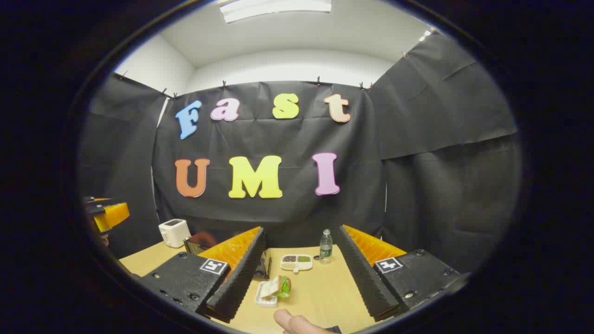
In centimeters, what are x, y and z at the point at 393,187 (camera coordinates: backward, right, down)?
(-85.6, 63.0, 12.8)

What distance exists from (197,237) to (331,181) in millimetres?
883

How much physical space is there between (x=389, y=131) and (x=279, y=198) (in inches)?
35.39

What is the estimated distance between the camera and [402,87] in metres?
0.641

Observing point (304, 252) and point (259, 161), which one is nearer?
point (304, 252)

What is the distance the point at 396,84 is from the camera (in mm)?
679

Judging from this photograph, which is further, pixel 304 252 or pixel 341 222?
pixel 341 222

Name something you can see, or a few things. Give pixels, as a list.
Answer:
- food (275, 287)
- table (325, 292)

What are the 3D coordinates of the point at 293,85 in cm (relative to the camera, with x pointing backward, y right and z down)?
(-100.1, -3.9, -75.1)

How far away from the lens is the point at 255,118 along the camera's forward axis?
956 millimetres

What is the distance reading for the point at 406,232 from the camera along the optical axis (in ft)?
2.159

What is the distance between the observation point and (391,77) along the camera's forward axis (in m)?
0.699

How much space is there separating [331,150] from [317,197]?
0.354m

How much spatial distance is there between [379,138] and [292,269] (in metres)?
1.102

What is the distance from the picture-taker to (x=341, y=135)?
982 mm

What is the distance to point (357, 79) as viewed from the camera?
116.2 centimetres

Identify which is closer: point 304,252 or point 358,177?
point 304,252

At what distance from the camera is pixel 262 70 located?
1212mm
